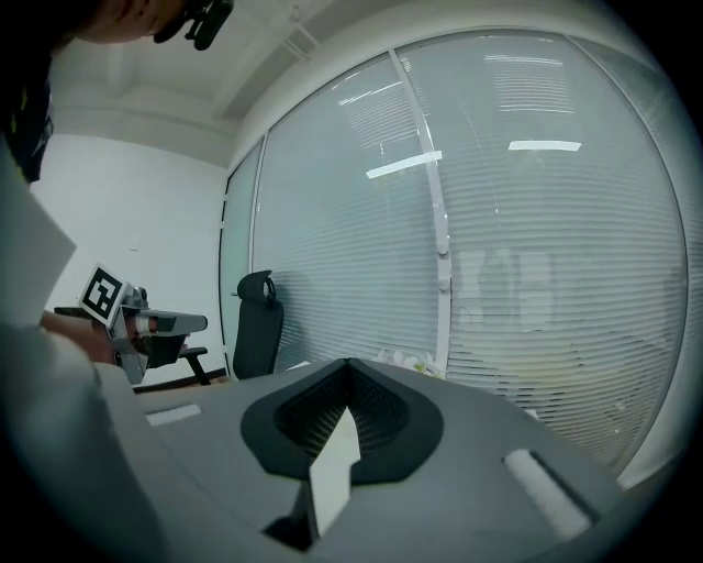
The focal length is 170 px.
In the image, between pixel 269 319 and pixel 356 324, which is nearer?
pixel 356 324

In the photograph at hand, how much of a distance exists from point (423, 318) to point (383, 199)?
1.324ft

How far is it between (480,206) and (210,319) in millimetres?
2295

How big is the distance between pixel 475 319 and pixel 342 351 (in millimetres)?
478

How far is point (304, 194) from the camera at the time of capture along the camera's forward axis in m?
0.745

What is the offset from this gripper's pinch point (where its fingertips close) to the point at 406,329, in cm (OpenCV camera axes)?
(17.9, 10.3, 37.9)

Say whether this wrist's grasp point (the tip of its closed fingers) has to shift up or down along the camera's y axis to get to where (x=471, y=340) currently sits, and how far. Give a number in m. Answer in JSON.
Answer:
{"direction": "down", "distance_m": 0.115}

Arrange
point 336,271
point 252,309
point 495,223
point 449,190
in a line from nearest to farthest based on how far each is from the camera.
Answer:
point 495,223, point 449,190, point 336,271, point 252,309

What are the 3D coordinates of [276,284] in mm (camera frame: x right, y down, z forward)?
(-415, 31, 874)

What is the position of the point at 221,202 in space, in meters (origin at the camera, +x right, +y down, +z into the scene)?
(-1.508, -0.882, 1.540)

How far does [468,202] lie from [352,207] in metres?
0.392

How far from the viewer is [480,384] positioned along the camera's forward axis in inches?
13.94

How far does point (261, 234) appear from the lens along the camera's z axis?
97.2 cm

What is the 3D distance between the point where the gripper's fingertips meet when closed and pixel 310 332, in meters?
0.674

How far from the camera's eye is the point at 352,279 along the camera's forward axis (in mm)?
600

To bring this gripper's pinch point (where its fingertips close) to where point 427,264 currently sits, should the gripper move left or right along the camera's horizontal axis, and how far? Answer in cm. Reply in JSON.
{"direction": "right", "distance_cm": 22.8}

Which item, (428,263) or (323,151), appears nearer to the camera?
(428,263)

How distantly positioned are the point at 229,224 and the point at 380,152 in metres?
1.561

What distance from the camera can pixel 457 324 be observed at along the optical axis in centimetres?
40.2

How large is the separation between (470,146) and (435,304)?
492 millimetres

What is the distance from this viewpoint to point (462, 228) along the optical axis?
39.3 centimetres

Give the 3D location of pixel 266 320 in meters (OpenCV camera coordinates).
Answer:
(-0.384, 0.190, 0.694)

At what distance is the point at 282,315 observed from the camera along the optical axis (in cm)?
63.3

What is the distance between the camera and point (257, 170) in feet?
3.422

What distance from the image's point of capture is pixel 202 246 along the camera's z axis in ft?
4.686

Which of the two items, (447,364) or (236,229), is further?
(236,229)

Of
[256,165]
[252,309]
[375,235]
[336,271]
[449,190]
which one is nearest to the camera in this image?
[449,190]
